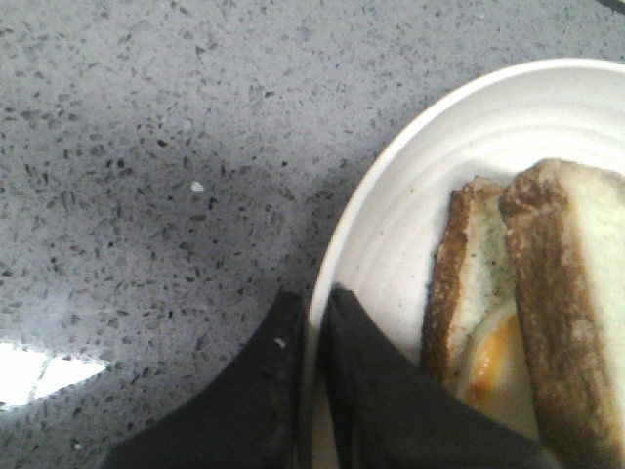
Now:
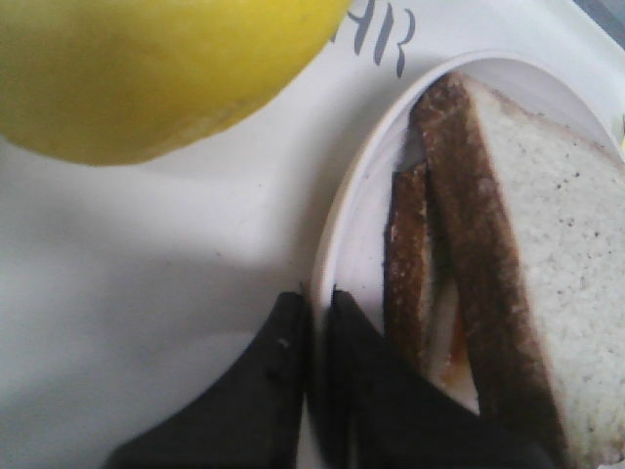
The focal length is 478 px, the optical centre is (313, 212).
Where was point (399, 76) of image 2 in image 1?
out of view
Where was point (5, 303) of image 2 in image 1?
out of view
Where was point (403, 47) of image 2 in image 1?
out of view
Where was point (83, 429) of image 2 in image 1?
out of view
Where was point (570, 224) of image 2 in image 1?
out of view
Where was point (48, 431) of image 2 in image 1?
out of view
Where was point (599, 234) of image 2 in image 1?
out of view
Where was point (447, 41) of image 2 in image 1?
out of view
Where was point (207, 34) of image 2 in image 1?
out of view
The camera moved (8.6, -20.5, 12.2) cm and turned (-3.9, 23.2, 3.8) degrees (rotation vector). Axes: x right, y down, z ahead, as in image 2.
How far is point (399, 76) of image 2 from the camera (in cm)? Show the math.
Match in image 1: out of view, so can't triangulate
Depth by eye ≈ 18.6 cm
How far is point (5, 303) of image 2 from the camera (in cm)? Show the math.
Match in image 1: out of view, so can't triangulate
Depth by eye ≈ 9.7 cm
